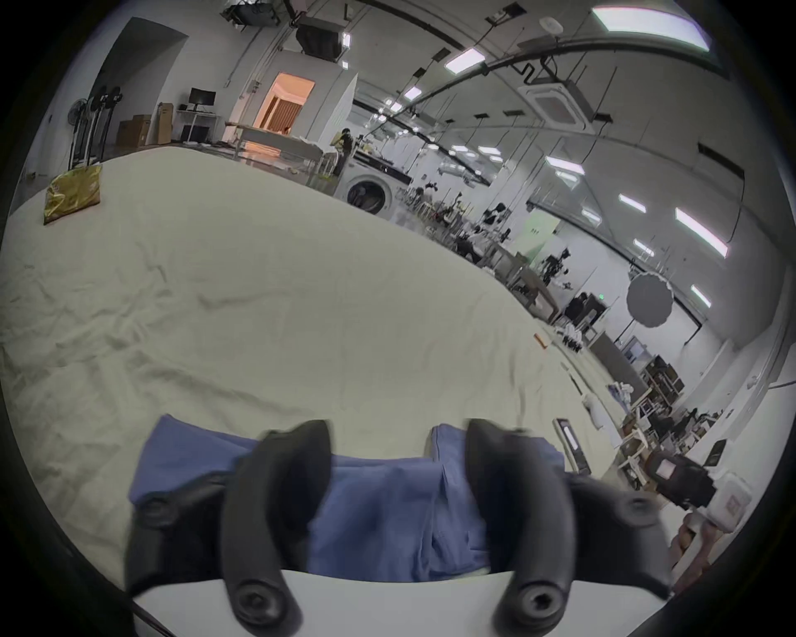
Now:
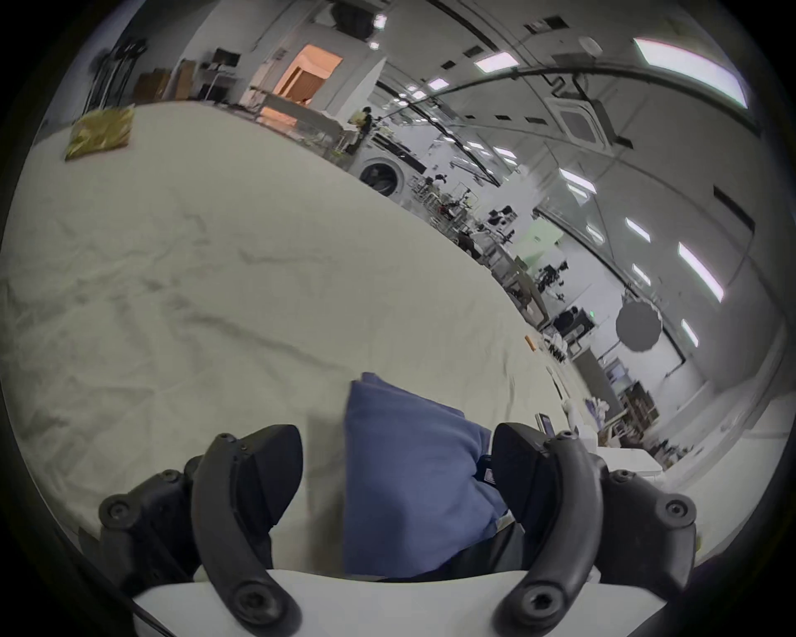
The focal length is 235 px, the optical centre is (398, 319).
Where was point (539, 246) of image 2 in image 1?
[538, 238]
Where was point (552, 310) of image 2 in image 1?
[561, 301]
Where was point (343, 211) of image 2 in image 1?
[318, 235]
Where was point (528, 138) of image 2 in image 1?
[509, 131]
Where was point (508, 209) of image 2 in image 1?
[501, 206]
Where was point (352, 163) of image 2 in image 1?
[337, 185]
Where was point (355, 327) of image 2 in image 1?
[325, 361]
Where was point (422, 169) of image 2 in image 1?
[407, 180]
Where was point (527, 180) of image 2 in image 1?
[515, 174]
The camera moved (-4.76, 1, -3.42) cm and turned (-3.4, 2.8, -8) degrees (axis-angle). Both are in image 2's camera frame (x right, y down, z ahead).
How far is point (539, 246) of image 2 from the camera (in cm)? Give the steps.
Match in image 1: (538, 238)
Lens distortion: too large to triangulate
Depth by eye: about 499.4 cm
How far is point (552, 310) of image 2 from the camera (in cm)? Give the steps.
Match in image 1: (561, 301)
Lens distortion: too large to triangulate
Depth by eye: about 448.1 cm
